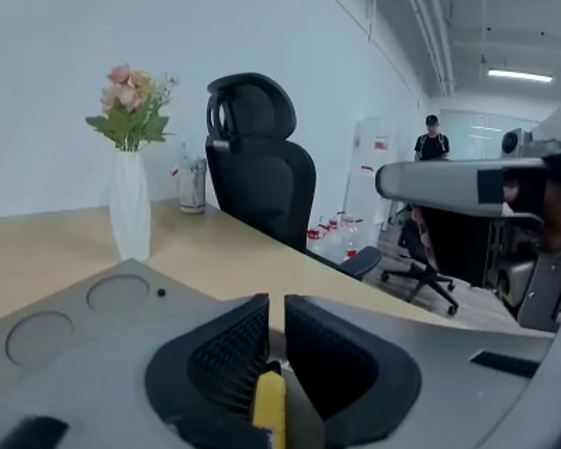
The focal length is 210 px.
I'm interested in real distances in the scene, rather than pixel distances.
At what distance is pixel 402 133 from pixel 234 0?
2.88 metres

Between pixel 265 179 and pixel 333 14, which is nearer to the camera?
pixel 265 179

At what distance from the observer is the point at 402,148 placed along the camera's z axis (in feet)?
9.15

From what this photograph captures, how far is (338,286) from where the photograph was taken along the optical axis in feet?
1.25

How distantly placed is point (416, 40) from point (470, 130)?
7.498 ft

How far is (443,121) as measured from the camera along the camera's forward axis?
11.768 feet

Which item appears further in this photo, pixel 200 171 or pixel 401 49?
pixel 401 49

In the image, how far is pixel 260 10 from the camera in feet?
2.31

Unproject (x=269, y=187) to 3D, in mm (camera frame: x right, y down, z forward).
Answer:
(-28, -90, 514)

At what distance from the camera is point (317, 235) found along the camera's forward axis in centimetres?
130.6

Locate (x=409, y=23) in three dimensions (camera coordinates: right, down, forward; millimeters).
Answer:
(1938, -2840, 1948)

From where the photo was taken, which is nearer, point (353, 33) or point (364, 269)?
point (364, 269)

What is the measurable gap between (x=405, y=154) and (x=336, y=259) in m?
2.59

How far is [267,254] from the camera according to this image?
18.74 inches

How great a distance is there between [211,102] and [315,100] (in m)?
0.94

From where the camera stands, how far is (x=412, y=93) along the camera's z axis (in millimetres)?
2614

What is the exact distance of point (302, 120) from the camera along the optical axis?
114.8cm
